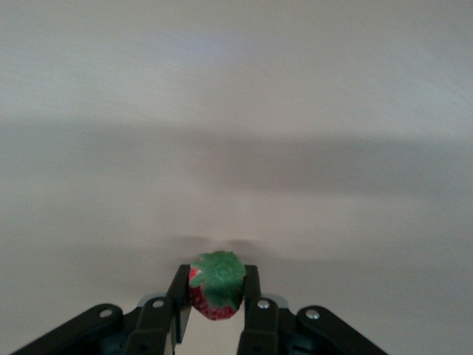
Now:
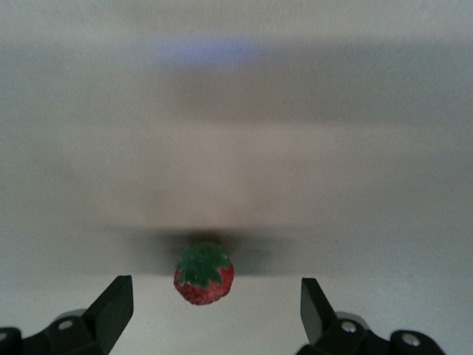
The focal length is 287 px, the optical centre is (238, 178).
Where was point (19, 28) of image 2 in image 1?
[16, 268]
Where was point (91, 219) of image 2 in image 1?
out of view
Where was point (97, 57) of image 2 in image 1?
[64, 287]
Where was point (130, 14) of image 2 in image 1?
[89, 266]
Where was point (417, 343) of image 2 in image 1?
on the gripper
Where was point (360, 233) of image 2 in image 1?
out of view
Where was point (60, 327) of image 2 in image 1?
on the gripper
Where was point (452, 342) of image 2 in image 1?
out of view
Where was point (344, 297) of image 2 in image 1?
out of view
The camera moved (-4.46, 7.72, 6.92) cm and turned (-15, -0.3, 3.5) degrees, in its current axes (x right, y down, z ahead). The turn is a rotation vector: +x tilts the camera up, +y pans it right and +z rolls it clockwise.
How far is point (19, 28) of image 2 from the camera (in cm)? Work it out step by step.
Match in image 1: (16, 268)
Lens distortion: small
Without the rotation = (16, 268) rotated by (15, 0.3, -3.5) degrees = (33, 202)
Shift in y = 202 - 28 = 174 px
Pixels from centre = 202 - 178 = 24 px
Depth = (focal length * move down - pixels from centre * move ahead) / shift = (287 * 7.72 - 24 * 6.92) / 174 = (2215.64 - 166.08) / 174 = 2049.56 / 174 = 11.8 cm
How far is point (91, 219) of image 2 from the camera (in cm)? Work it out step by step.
Match in image 1: out of view, so can't triangulate
Depth: about 15.9 cm
